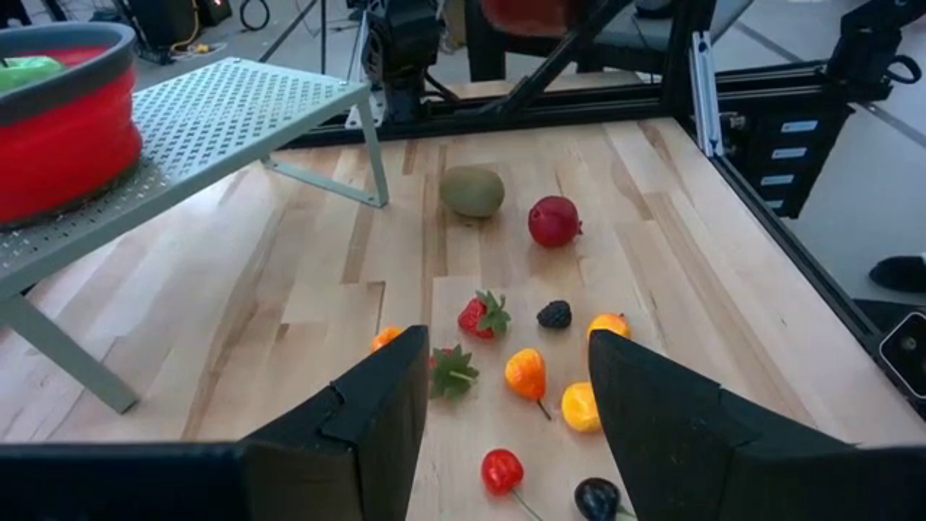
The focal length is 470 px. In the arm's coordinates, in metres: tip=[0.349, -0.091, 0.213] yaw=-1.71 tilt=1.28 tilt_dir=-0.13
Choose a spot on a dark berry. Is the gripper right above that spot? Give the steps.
Dark berry: pixel (554, 317)
Where the gripper would land: below the image
Gap right in the image ~ 0.051 m
Gap up in the image ~ 0.191 m
Image right, in the arm's axes = (cos(yaw), sin(yaw)) = (cos(-1.71), sin(-1.71)) = (-0.139, -0.990)
Image up, in the arm's axes = (-sin(yaw), cos(yaw)) = (0.990, -0.139)
Move = gap right * image right + gap up * image up = 0.051 * (-0.139, -0.990) + 0.191 * (0.990, -0.139) = (0.182, -0.077) m
Target = tip + move = (0.349, -0.091) + (0.182, -0.077) = (0.531, -0.168) m
Distance to move = sqrt(0.182**2 + (-0.077)**2) = 0.198 m
Lined up (within 0.02 m)? 0.198 >= 0.02, so no
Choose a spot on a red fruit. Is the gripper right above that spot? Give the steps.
Red fruit: pixel (554, 225)
Where the gripper would land: below the image
Gap right in the image ~ 0.063 m
Gap up in the image ~ 0.285 m
Image right, in the arm's axes = (cos(yaw), sin(yaw)) = (cos(-1.71), sin(-1.71)) = (-0.139, -0.990)
Image up, in the arm's axes = (-sin(yaw), cos(yaw)) = (0.990, -0.139)
Move = gap right * image right + gap up * image up = 0.063 * (-0.139, -0.990) + 0.285 * (0.990, -0.139) = (0.273, -0.102) m
Target = tip + move = (0.349, -0.091) + (0.273, -0.102) = (0.622, -0.193) m
Distance to move = sqrt(0.273**2 + (-0.102)**2) = 0.291 m
Lined up (within 0.02 m)? 0.291 >= 0.02, so no
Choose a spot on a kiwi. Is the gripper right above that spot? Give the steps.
Kiwi: pixel (470, 183)
Where the gripper would land: below the image
Gap right in the image ~ -0.011 m
Gap up in the image ~ 0.347 m
Image right, in the arm's axes = (cos(yaw), sin(yaw)) = (cos(-1.71), sin(-1.71)) = (-0.139, -0.990)
Image up, in the arm's axes = (-sin(yaw), cos(yaw)) = (0.990, -0.139)
Move = gap right * image right + gap up * image up = -0.011 * (-0.139, -0.990) + 0.347 * (0.990, -0.139) = (0.345, -0.037) m
Target = tip + move = (0.349, -0.091) + (0.345, -0.037) = (0.694, -0.128) m
Distance to move = sqrt(0.345**2 + (-0.037)**2) = 0.347 m
Lined up (within 0.02 m)? 0.347 >= 0.02, so no
